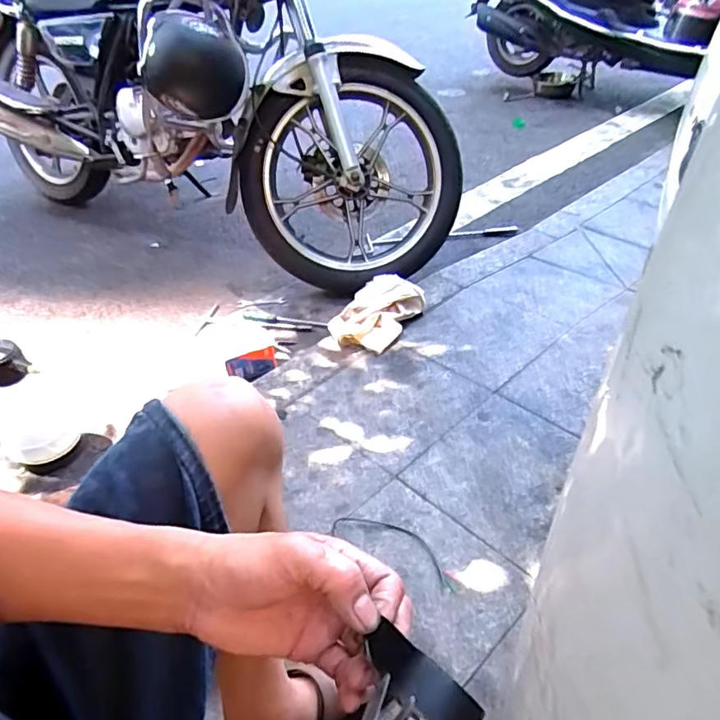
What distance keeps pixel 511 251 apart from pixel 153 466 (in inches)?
55.46

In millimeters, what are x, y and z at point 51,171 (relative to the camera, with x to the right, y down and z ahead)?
(-1093, -667, 1967)

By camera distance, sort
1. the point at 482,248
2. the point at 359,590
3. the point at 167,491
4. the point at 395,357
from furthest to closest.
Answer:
the point at 482,248 → the point at 395,357 → the point at 167,491 → the point at 359,590

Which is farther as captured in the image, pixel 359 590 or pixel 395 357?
pixel 395 357

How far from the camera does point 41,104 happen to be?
1642 millimetres

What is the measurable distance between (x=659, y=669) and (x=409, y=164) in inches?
92.80

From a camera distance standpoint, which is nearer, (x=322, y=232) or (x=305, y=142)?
(x=305, y=142)

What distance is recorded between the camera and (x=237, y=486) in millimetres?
429

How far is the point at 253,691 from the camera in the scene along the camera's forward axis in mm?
586

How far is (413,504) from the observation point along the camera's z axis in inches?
37.02

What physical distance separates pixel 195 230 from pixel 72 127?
46.3 centimetres

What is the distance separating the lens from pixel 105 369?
1393mm

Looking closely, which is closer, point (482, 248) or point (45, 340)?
point (45, 340)

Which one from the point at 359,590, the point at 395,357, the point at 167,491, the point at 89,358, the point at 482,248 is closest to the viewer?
the point at 359,590

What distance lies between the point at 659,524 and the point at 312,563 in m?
0.216

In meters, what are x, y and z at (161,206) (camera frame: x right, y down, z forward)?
(-0.663, -0.513, 1.854)

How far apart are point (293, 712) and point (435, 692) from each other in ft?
1.224

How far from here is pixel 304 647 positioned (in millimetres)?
344

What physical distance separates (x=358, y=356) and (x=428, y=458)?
0.333 m

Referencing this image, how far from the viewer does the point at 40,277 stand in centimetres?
162.4

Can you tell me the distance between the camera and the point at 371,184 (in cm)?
147.8

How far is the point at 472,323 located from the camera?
132.2 centimetres

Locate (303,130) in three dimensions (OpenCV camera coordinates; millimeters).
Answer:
(-147, -596, 1443)
